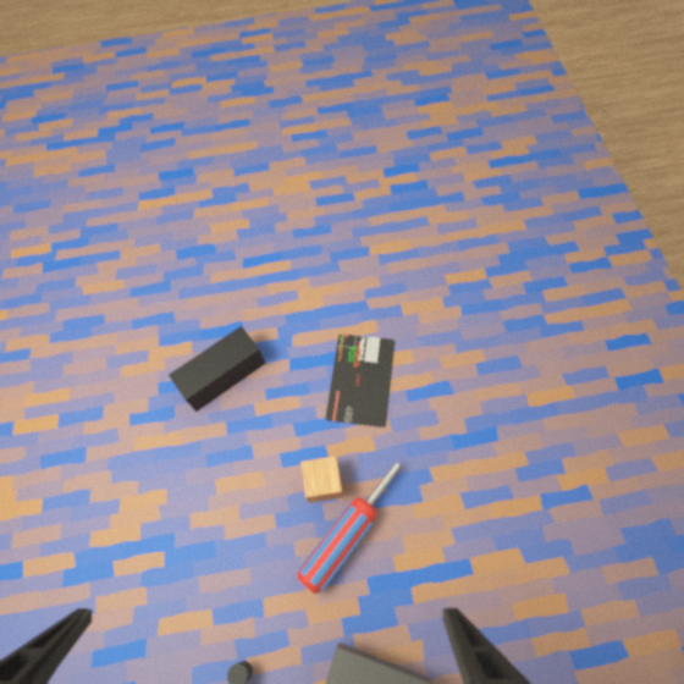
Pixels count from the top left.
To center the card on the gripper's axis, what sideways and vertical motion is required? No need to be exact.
right by 4cm, up by 2cm
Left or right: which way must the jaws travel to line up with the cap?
left
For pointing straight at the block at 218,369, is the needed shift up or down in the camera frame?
up
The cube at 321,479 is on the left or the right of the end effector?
right
